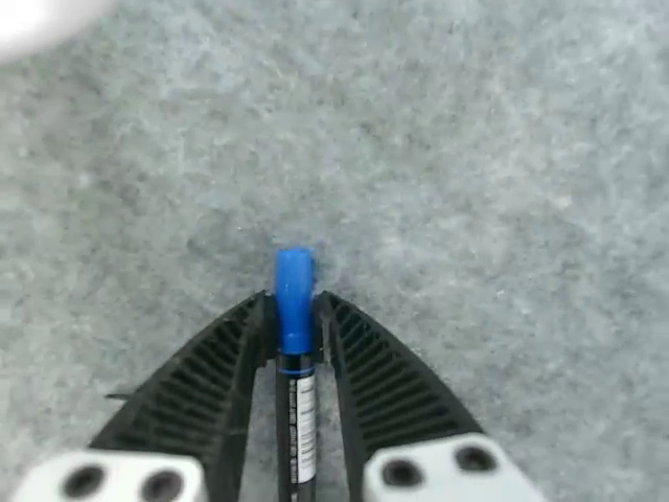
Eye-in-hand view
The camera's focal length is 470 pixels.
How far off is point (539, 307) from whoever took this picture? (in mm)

~119 mm

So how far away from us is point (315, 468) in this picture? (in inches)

~4.8 in

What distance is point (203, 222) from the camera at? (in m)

~0.120 m

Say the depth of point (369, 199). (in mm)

~117 mm

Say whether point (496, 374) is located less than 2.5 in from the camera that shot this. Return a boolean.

False

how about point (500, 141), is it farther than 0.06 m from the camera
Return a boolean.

True

